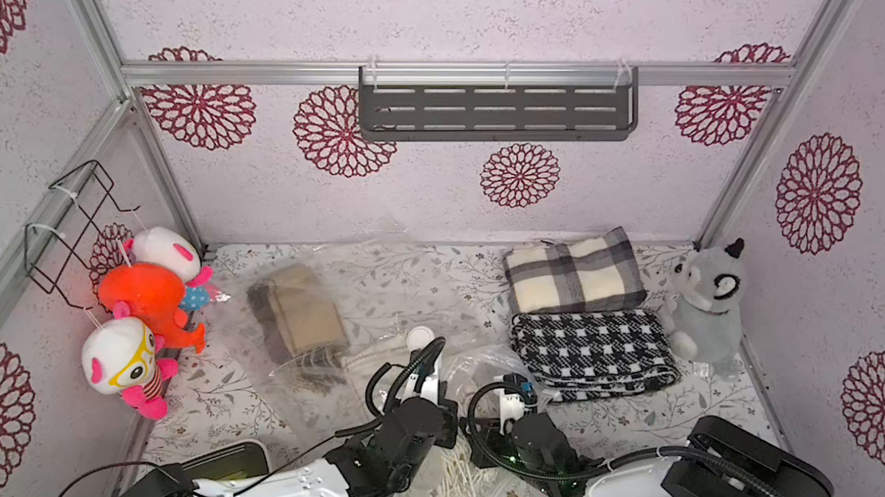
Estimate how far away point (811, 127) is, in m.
0.942
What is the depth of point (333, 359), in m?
1.007
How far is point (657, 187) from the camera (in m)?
1.165
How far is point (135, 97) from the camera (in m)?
0.966
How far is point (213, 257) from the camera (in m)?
1.225
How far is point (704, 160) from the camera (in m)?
1.117
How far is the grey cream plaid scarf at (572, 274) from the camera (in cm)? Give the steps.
Physical span ≈ 27.2 cm
Edge pixels: (507, 284), (638, 263)
Span in pixels = √((638 − 507)² + (284 − 263)²) = 133 px
Focal length ≈ 540 px
Depth = focal length × physical span / span in pixels = 540 × 27.2 / 133 = 110.4 cm
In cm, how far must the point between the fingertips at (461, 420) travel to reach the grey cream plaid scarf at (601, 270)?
44.5
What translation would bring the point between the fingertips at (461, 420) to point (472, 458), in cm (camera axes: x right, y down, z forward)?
1.2, 3.7, -8.9
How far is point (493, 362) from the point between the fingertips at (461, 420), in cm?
14.3
